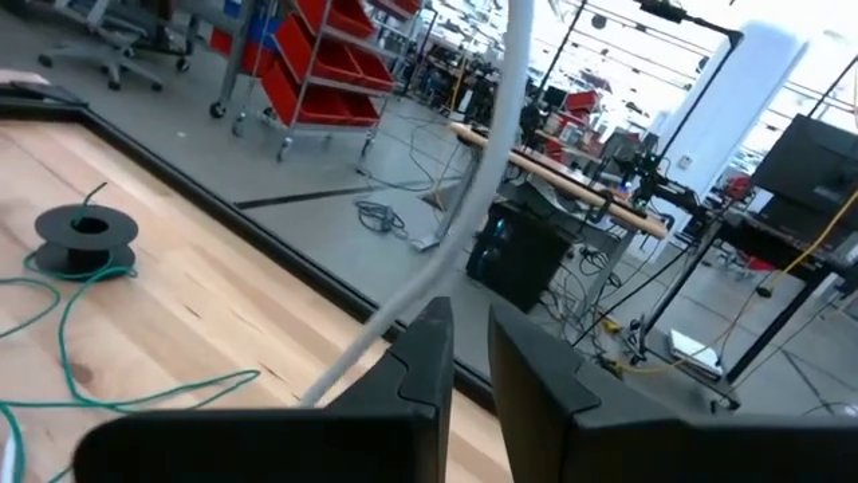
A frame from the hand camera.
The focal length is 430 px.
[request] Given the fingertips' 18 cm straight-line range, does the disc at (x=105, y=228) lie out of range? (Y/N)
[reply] Y
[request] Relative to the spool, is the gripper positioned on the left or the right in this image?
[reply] right
